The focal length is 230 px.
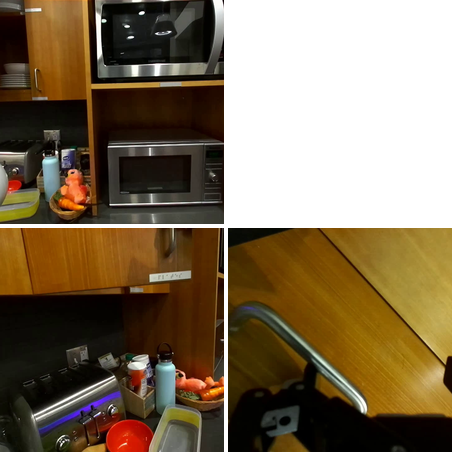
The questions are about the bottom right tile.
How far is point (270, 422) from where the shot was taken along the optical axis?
11.0 cm

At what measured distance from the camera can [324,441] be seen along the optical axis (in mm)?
97

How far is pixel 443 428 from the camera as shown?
0.089 metres

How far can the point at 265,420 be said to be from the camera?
3.89 inches

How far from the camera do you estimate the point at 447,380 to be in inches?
6.20

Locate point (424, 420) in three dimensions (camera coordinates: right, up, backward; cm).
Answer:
(3.5, -3.3, -9.4)

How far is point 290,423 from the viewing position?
11.6 centimetres

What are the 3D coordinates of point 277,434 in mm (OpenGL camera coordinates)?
(-30, -46, -111)

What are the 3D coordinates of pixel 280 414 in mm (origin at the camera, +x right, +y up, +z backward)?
(-29, -37, -112)

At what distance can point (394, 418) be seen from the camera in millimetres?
95

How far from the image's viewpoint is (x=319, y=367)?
0.476ft

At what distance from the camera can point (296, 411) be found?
0.114 metres
